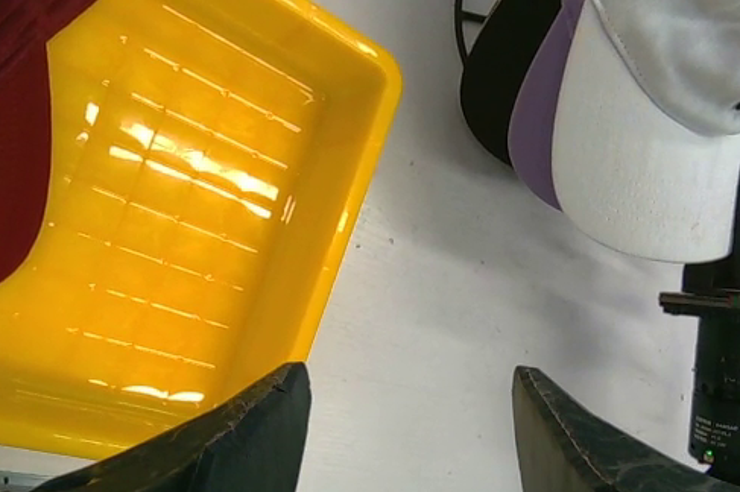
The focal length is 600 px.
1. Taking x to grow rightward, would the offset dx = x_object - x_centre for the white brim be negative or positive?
Positive
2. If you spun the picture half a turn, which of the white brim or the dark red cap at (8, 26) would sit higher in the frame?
The white brim
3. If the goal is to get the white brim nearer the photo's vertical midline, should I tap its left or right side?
Right
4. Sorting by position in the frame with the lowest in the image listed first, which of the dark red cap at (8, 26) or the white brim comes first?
The white brim
